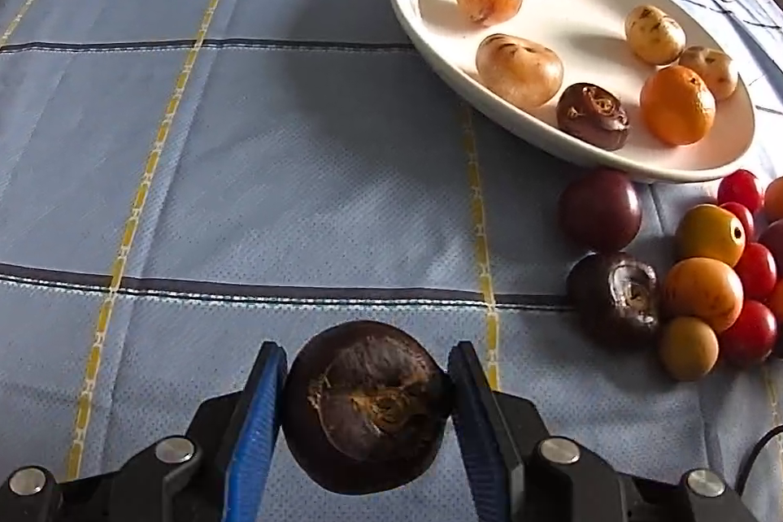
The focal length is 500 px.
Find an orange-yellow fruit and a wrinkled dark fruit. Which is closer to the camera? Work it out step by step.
Orange-yellow fruit: at (699, 286), depth ≈ 17.8 cm
Wrinkled dark fruit: at (365, 396), depth ≈ 10.7 cm
Compare the depths: 10.7 < 17.8
Closer to the camera: wrinkled dark fruit
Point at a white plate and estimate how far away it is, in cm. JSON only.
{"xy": [577, 0], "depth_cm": 33.7}
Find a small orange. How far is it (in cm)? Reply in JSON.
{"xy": [677, 102], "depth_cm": 22.9}
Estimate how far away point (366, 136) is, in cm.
24.7
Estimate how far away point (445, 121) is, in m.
0.257
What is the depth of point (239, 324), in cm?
18.9
